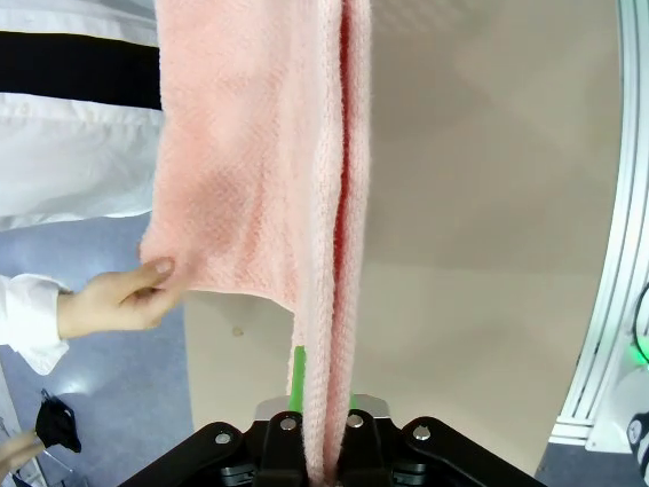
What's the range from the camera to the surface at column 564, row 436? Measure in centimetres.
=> 62.4 centimetres
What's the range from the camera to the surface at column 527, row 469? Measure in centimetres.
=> 51.6 centimetres
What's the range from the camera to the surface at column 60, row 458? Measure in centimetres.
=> 248.4 centimetres
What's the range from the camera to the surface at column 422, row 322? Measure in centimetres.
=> 52.6 centimetres
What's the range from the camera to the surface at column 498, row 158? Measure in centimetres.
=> 46.1 centimetres
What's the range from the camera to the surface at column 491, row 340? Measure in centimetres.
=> 50.2 centimetres
